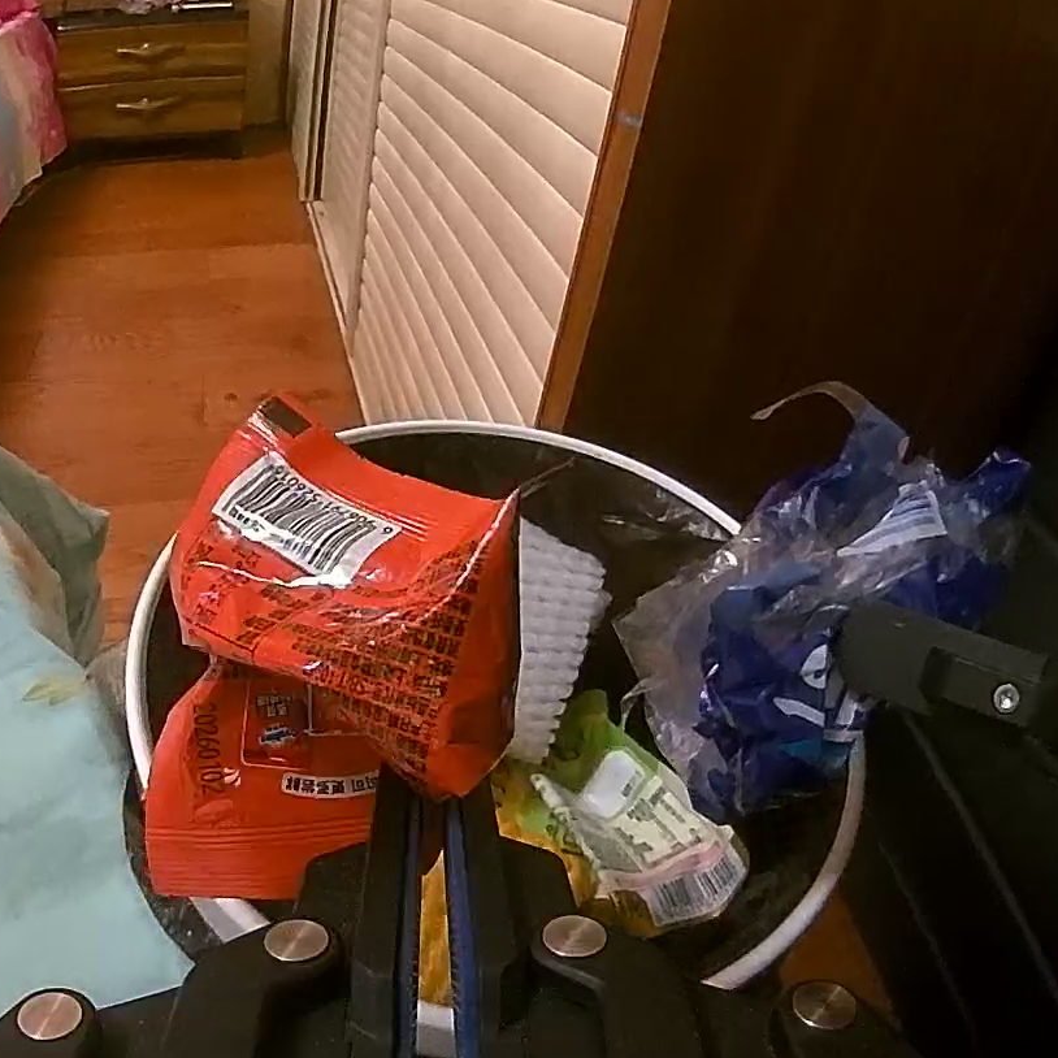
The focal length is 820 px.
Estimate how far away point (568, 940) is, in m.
0.077
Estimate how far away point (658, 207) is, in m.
0.253
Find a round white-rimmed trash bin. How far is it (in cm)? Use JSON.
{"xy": [615, 506], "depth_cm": 24.8}
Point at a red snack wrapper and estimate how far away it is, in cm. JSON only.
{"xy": [363, 582], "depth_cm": 9.7}
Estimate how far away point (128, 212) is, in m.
1.318
